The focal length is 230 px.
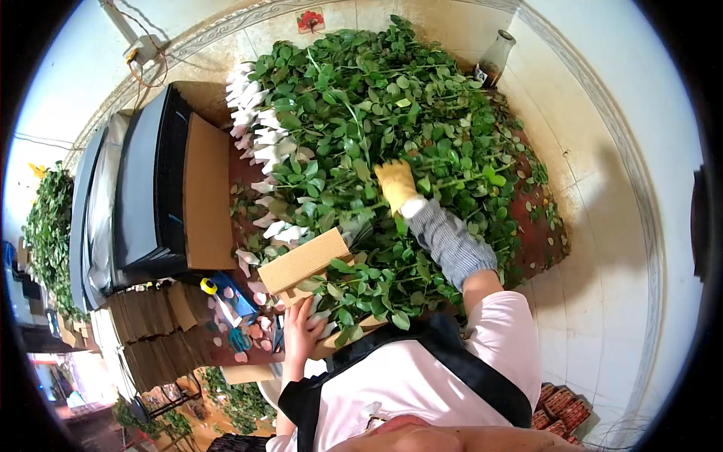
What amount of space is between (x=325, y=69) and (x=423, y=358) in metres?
0.707

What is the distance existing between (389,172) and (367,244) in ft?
0.629

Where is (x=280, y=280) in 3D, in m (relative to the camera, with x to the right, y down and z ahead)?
(-0.176, 0.129, 0.502)

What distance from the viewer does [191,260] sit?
0.502m

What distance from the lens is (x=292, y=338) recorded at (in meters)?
0.451

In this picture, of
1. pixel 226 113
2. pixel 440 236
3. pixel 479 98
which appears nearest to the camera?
pixel 440 236

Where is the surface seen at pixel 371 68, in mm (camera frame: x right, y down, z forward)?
(44, -464, 579)

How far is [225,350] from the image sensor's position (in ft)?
2.071

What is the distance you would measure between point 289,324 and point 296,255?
15.9 centimetres

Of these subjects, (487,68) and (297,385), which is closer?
(297,385)

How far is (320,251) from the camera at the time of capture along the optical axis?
0.506 meters

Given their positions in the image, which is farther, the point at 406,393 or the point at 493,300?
the point at 493,300

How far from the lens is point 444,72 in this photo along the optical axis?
0.614m

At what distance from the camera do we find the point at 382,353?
0.289 meters

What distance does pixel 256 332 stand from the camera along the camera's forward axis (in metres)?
0.642

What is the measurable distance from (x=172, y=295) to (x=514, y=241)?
1208 millimetres

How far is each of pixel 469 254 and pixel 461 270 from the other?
37 millimetres

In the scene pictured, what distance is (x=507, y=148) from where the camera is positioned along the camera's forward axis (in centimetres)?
76.8

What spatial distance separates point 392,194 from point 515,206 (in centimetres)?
53.7

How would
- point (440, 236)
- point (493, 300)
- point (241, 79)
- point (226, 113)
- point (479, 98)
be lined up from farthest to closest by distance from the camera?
point (226, 113) → point (479, 98) → point (241, 79) → point (440, 236) → point (493, 300)

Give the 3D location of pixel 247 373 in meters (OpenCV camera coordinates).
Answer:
(-0.409, 0.558, 0.659)

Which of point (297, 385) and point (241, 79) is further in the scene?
point (241, 79)

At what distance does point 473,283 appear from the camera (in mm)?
372
